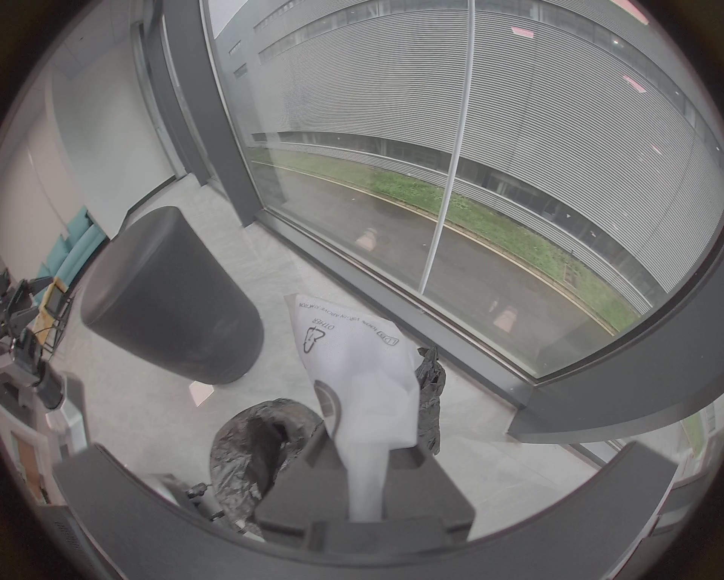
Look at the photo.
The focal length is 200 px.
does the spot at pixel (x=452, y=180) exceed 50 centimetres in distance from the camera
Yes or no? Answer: no
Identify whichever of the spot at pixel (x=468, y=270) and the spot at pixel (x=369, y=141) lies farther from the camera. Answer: the spot at pixel (x=468, y=270)
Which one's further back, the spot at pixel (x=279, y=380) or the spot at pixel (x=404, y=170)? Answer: the spot at pixel (x=279, y=380)
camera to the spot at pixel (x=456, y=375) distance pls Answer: 49.8 centimetres
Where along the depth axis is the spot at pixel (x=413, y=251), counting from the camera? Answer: 49.1 centimetres
